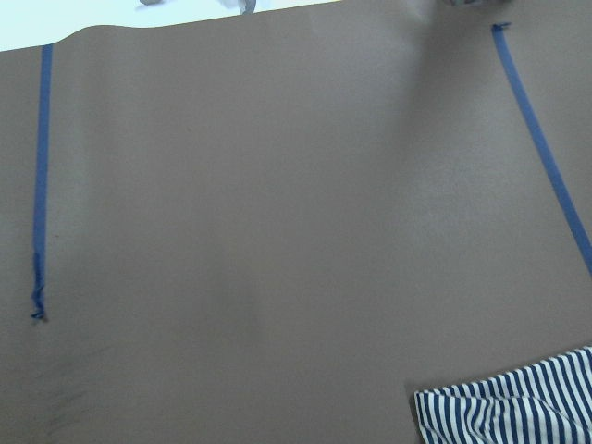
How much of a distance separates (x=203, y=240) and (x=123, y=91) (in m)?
0.178

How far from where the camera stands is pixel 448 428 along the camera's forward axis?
30.2 cm

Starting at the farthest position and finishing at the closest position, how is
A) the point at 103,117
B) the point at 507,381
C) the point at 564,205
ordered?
the point at 103,117 → the point at 564,205 → the point at 507,381

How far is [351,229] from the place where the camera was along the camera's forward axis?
0.359 m

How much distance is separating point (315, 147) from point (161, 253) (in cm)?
16.4

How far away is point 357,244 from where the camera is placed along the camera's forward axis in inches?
13.96

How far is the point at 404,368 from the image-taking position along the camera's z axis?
0.320 metres

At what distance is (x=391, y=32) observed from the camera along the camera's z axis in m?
0.428

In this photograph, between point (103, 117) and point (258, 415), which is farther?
point (103, 117)

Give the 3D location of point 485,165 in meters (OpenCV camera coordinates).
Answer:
(0.163, -0.051, 0.372)

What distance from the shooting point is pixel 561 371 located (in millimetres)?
312

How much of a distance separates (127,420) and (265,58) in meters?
0.341

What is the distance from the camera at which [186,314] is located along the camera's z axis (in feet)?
1.126

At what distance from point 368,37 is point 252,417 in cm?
36.2

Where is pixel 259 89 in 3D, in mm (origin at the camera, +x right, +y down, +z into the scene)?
(-36, -130, 414)

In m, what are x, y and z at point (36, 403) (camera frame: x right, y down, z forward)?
(-0.199, 0.137, 0.327)

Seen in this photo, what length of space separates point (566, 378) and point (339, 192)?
22.0 cm

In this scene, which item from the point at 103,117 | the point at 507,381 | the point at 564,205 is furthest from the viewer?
the point at 103,117

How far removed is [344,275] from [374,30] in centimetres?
25.3

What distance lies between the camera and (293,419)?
0.312 metres

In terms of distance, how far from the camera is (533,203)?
359 millimetres

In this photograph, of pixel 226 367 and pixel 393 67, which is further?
pixel 393 67

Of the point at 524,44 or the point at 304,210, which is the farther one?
the point at 524,44
